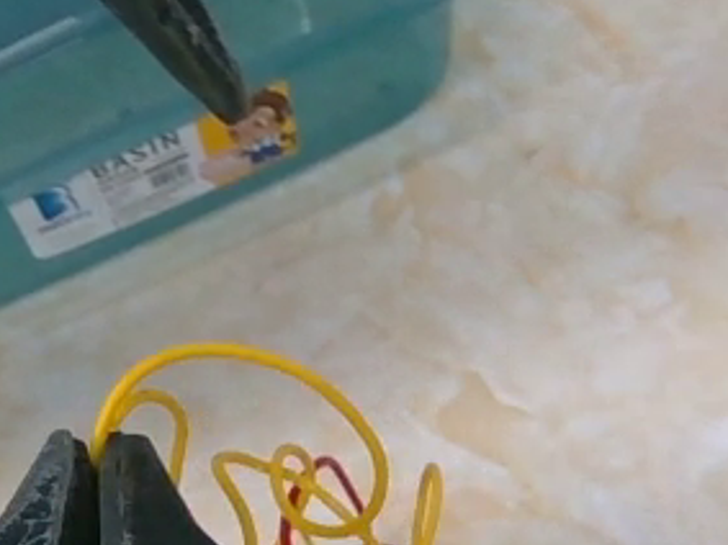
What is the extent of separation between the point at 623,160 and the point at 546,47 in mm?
82

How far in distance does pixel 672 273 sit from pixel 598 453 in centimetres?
8.3

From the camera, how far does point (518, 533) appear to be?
384mm

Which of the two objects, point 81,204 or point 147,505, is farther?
point 81,204

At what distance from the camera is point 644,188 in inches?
18.65

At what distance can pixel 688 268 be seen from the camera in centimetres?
44.5

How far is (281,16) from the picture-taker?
601 mm

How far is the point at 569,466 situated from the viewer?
39.7 cm

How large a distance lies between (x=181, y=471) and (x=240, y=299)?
8.5 centimetres

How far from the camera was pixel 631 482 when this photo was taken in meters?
0.390

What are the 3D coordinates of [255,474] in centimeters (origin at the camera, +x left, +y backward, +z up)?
(4.1, -41.4, -7.5)

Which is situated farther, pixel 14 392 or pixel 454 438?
pixel 14 392

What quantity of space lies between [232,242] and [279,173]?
3.7 cm

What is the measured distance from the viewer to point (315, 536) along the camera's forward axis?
379 millimetres

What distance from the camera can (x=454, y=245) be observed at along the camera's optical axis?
47.3 centimetres

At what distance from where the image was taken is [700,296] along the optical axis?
0.436 metres

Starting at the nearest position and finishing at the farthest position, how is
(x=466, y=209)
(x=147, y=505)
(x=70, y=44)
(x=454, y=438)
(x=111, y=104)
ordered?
1. (x=147, y=505)
2. (x=454, y=438)
3. (x=466, y=209)
4. (x=111, y=104)
5. (x=70, y=44)

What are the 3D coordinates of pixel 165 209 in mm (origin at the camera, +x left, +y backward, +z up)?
(87, -481, 28)

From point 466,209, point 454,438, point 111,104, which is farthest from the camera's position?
point 111,104

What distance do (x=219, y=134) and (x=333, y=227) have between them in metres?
0.067

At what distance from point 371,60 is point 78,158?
0.425ft

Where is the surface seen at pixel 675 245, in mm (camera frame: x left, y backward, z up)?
(-114, -453, 10)

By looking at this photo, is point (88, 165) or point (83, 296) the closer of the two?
point (88, 165)
